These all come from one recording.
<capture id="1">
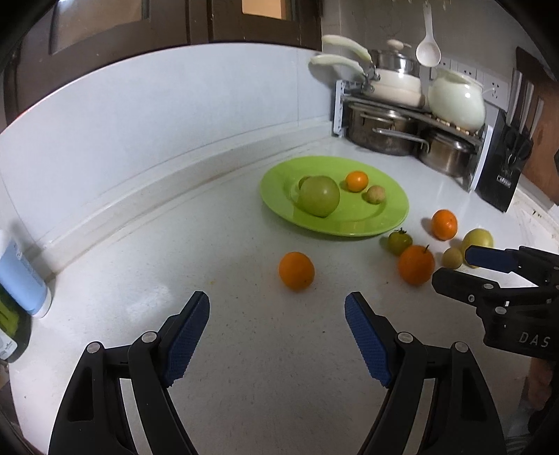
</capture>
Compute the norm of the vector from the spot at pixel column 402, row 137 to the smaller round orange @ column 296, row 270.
41.7 centimetres

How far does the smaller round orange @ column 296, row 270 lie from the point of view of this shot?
18.0 centimetres

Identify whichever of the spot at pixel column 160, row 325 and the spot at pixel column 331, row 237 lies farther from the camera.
the spot at pixel column 331, row 237

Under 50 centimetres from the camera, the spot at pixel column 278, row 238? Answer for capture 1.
yes

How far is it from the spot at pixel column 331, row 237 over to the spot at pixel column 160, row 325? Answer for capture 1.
20.5 centimetres

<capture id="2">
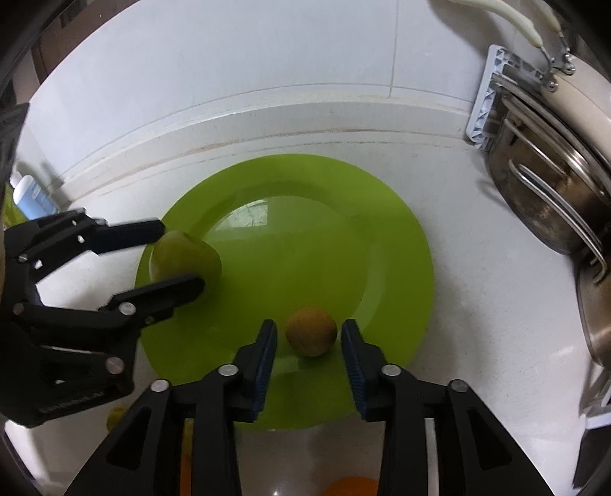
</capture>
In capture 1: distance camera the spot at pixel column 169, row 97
24.3 centimetres

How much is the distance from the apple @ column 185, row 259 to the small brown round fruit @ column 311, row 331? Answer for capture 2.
8.1 centimetres

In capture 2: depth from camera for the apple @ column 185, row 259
12.1 centimetres

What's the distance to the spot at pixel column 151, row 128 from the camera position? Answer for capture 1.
25.1 centimetres

